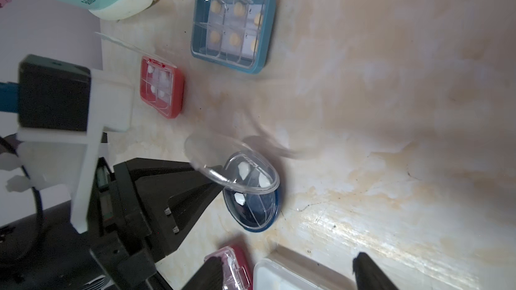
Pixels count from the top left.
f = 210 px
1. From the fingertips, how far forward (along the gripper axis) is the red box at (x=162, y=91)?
0.258 meters
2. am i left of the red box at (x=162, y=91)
No
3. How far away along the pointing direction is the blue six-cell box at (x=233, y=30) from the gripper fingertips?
0.187 meters
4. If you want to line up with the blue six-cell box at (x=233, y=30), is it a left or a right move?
Left
